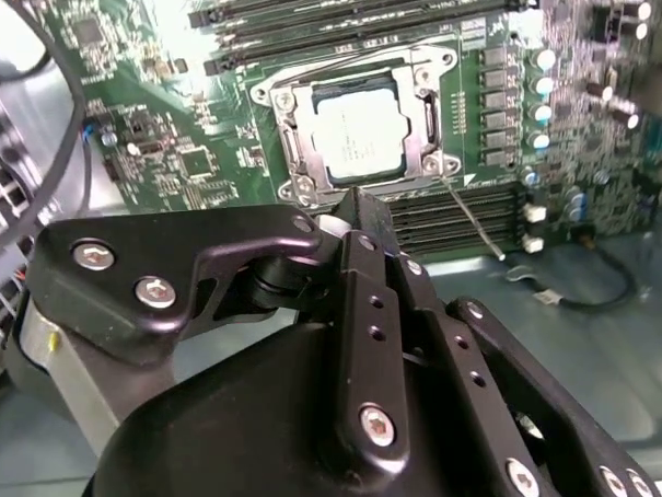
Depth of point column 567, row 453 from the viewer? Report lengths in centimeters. Approx. 8.7 centimeters
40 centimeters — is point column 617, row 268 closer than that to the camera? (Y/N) Y
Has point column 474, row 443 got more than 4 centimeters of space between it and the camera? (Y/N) Y
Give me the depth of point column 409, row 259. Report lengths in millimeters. Approx. 131 millimeters
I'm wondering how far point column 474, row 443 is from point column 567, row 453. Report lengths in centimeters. Approx. 3.1 centimeters
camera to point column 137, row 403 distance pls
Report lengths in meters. Approx. 0.068 meters
